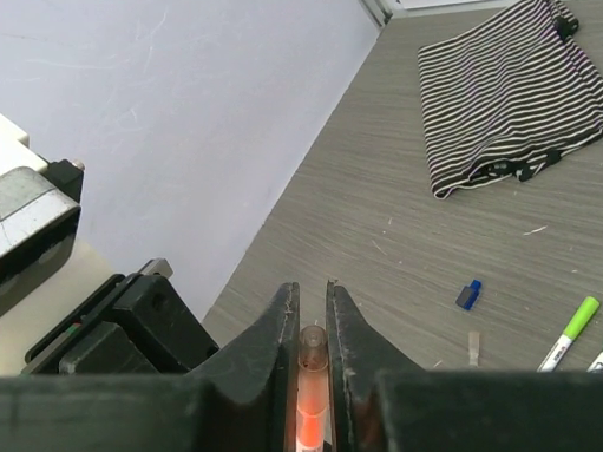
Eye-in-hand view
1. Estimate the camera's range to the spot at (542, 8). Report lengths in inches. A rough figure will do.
24 in
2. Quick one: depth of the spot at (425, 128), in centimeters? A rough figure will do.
64 cm
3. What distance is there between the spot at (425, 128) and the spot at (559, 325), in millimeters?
326 mm
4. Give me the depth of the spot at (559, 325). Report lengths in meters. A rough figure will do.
0.42 m
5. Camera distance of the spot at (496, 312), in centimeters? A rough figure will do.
46 cm
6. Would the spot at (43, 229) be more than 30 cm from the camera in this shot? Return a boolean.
false
